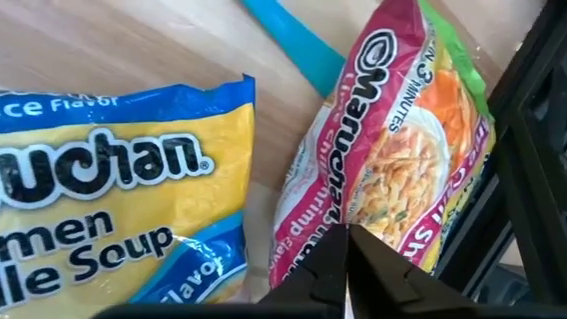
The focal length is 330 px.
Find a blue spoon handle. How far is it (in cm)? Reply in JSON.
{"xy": [295, 45], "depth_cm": 12.4}
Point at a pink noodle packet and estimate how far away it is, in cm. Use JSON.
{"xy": [406, 159], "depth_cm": 11.2}
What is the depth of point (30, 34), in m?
0.090
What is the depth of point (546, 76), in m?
0.171
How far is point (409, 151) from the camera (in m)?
0.111
